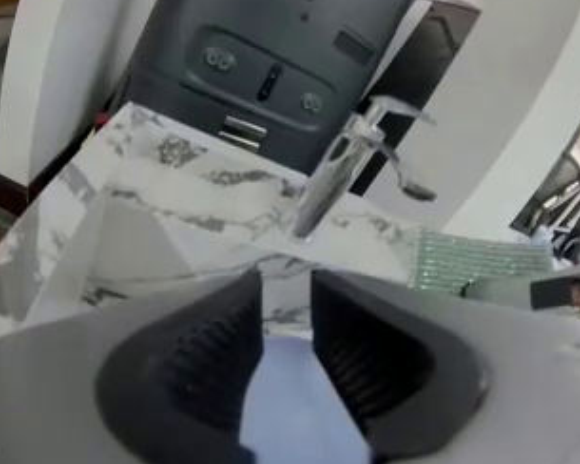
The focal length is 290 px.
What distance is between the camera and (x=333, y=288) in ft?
0.338

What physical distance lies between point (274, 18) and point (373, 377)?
1.875ft

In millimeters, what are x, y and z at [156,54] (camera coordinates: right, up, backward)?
(-268, 335, -450)

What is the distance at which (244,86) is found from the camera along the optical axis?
0.520 metres

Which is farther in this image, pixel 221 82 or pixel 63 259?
pixel 221 82

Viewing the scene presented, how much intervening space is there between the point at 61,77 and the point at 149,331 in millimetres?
641

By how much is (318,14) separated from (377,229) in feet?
1.405

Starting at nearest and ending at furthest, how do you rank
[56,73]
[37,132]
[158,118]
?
[158,118] → [56,73] → [37,132]

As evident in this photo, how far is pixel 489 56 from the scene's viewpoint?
0.438 m

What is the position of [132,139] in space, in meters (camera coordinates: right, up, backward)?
(-0.142, 0.075, -0.225)

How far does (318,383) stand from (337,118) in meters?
0.549

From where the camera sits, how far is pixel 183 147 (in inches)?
11.01

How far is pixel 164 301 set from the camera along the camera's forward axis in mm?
89

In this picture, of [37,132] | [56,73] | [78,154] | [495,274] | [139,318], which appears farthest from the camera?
[37,132]

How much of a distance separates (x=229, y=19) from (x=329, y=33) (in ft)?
0.707

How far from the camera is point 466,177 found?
18.77 inches

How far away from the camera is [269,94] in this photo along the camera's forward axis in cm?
54.6

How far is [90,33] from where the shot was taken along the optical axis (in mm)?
429

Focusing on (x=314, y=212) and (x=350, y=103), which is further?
(x=350, y=103)

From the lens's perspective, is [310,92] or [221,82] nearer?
[221,82]

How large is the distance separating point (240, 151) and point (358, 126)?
5.38 inches

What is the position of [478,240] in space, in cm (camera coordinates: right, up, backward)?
(15.4, -1.5, -22.1)

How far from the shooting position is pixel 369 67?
585 mm
